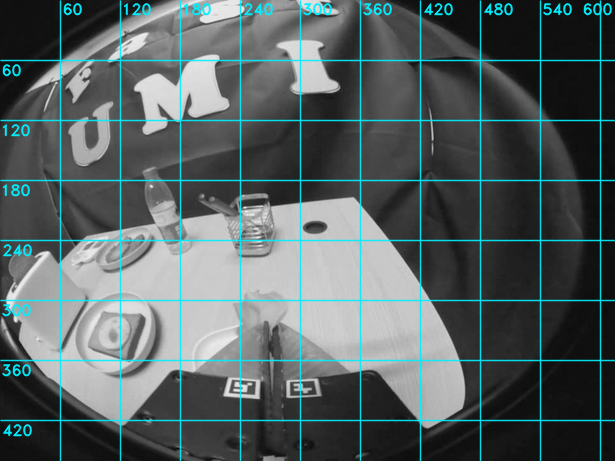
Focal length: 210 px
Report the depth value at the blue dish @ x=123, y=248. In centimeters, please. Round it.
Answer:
40
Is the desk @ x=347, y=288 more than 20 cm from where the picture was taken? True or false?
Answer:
true
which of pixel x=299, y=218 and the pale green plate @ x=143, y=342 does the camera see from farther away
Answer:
pixel x=299, y=218
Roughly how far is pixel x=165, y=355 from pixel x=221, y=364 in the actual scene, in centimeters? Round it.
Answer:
23
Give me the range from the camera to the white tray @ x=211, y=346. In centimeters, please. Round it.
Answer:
21
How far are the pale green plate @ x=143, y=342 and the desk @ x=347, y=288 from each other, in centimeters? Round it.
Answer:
35
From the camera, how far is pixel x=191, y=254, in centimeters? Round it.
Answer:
43
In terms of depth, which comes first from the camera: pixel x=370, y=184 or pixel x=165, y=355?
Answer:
pixel x=165, y=355
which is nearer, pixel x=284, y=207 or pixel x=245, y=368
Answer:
pixel x=245, y=368
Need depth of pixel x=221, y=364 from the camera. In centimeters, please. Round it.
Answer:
7
